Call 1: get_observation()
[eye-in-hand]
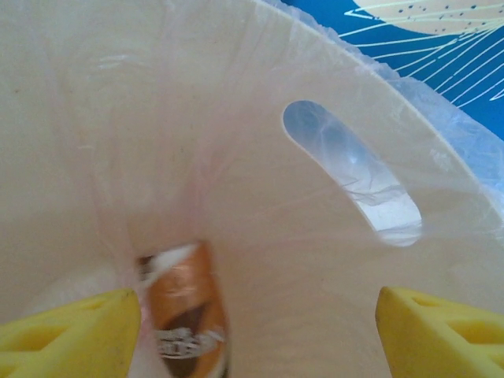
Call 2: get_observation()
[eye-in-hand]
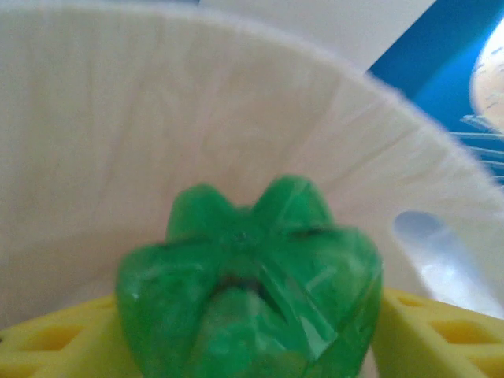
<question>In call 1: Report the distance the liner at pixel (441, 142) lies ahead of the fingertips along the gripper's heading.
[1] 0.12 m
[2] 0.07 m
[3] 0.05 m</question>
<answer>3</answer>
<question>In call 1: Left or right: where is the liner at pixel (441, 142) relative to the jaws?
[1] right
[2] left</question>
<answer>1</answer>
